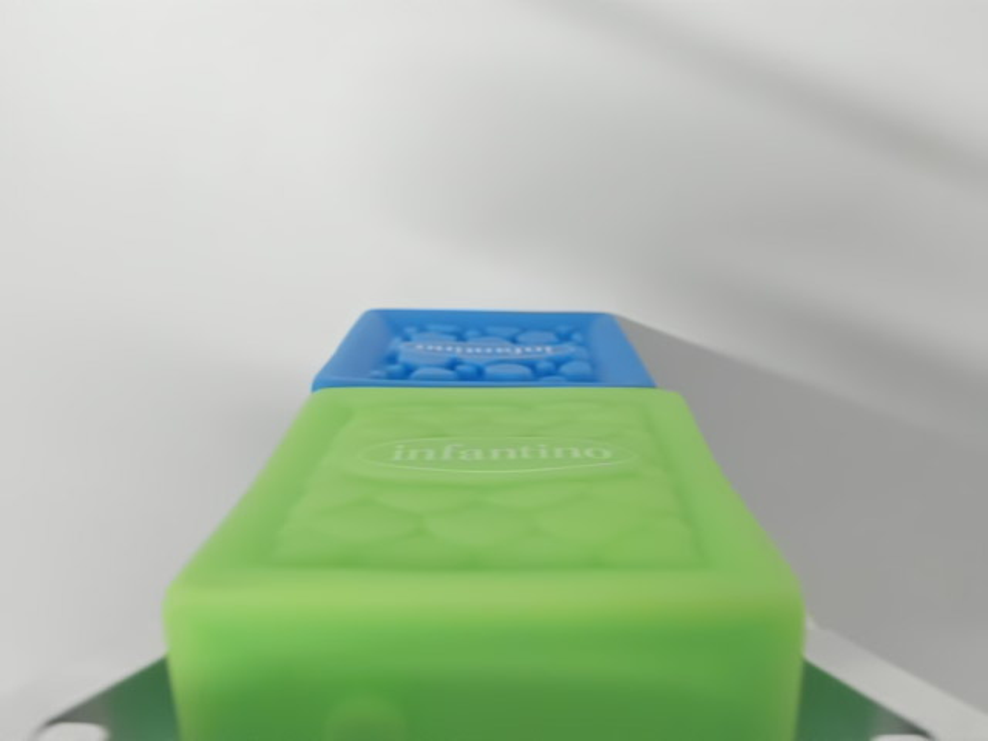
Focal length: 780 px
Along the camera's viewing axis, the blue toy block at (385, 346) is 14 cm out.
